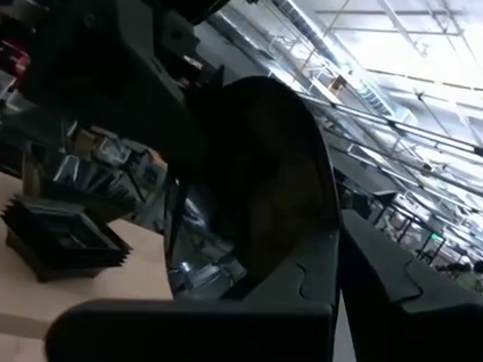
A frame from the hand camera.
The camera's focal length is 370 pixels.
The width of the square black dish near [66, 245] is 7.3 cm.
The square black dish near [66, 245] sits 23.3 cm from the camera.
